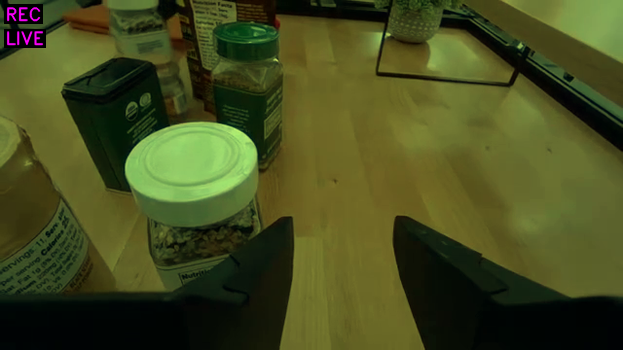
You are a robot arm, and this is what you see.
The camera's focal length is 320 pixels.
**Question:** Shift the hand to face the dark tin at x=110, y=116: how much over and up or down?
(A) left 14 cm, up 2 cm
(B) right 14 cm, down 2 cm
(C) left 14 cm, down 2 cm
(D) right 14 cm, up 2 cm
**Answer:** A

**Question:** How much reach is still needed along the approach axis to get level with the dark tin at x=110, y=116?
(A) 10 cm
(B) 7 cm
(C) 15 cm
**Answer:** A

